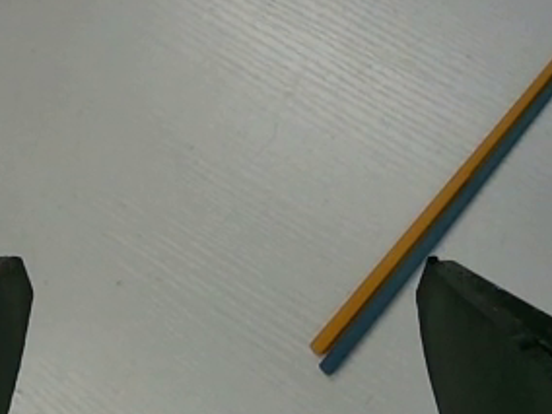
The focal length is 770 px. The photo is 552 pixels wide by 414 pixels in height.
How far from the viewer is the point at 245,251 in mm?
356

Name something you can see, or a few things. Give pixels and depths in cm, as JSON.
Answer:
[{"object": "blue utensil", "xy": [469, 195], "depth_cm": 33.8}]

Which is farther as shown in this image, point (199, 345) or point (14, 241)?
point (14, 241)

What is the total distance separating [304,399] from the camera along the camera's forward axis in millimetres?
340

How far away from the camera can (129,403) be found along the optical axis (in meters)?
0.357

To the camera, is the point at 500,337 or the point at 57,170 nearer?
the point at 500,337

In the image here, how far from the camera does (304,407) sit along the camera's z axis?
0.340 meters

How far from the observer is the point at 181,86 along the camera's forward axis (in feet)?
1.236

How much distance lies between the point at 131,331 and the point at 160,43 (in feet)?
0.471

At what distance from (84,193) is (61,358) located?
81mm

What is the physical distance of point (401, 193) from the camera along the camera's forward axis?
0.345 meters

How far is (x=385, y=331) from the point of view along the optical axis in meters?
0.337

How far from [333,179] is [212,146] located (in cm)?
6.1

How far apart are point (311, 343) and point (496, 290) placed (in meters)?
0.224

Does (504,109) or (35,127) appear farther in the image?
(35,127)

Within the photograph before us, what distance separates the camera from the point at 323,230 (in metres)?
0.350

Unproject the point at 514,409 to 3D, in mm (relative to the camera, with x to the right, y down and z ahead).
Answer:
(31, 26, 103)

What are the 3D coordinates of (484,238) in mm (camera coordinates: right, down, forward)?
(88, 13, 335)
